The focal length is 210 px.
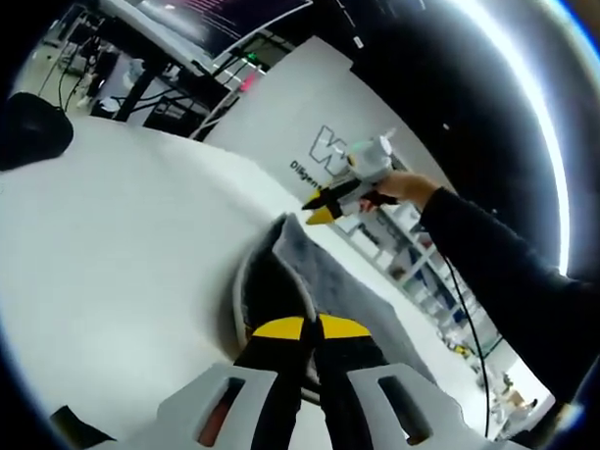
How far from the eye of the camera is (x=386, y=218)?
290.4cm

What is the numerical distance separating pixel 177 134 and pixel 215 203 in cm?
239.4

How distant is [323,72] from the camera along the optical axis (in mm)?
2286

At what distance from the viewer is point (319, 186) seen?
9.105 ft

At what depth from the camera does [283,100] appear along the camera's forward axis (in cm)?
237.7

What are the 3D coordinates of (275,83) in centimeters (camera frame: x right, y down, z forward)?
(-34.6, -185.3, 227.2)

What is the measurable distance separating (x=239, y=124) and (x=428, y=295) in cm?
375.3

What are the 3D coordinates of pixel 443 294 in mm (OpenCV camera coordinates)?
(2852, 1403, 3262)

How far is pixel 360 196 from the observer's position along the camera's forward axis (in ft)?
1.17

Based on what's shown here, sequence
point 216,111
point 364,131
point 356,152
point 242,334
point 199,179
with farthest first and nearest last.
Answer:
point 364,131, point 216,111, point 356,152, point 199,179, point 242,334

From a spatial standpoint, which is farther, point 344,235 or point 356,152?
point 344,235

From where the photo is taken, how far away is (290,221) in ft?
1.14

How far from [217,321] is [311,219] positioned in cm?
28.5

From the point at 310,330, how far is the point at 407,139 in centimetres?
328.9

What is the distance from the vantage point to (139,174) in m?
0.15

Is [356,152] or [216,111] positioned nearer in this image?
[356,152]

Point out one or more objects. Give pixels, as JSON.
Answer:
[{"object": "bright strip light", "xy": [548, 136]}, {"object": "white table", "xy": [118, 244]}]

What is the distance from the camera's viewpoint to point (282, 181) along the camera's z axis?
2.74 meters
